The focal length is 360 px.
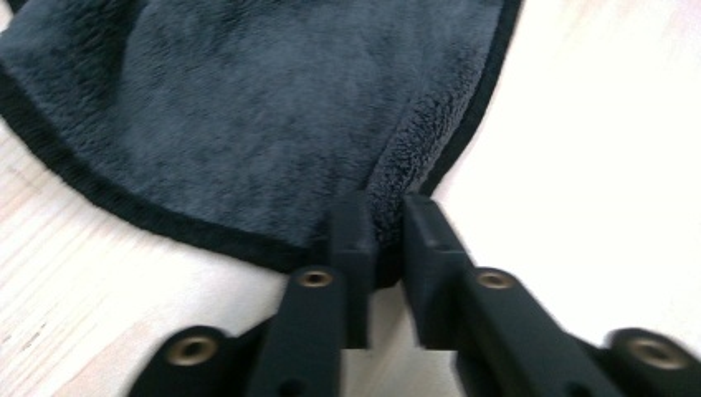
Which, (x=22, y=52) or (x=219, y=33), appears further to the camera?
(x=219, y=33)

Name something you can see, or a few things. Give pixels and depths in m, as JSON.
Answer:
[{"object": "towel", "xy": [248, 106], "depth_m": 0.117}]

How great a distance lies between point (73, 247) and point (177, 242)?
0.046 m

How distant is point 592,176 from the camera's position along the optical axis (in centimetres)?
12.1

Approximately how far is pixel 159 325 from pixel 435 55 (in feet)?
0.411

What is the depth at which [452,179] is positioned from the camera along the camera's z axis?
0.114 m

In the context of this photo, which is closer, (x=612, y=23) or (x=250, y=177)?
(x=250, y=177)

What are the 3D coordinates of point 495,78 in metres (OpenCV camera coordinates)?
(0.049, -0.041, 0.121)

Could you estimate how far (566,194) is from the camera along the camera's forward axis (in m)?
0.119

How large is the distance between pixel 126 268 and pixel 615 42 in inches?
7.81

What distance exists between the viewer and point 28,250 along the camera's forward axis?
121 millimetres

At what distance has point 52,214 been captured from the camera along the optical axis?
0.125 metres

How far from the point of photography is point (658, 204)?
0.383 ft

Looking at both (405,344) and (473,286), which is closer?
(473,286)

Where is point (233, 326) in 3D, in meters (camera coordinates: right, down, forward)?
(-0.035, 0.038, 0.106)

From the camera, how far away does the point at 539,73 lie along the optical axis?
137mm

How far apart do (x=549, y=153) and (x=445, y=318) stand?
0.267 feet

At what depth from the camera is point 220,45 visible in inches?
5.00
